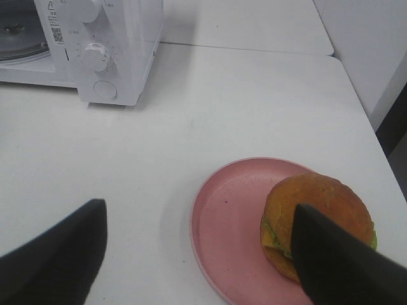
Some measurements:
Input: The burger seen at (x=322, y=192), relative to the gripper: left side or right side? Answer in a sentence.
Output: In the photo, the burger seen at (x=322, y=192) is found to the right of the gripper.
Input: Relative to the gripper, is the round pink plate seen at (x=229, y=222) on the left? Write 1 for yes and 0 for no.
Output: 0
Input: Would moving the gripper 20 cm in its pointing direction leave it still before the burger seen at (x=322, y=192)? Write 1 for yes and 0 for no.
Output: 0
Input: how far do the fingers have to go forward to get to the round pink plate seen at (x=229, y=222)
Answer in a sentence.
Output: Along the gripper's pointing direction, the round pink plate seen at (x=229, y=222) lies ahead of the fingertips by 0.223 m.
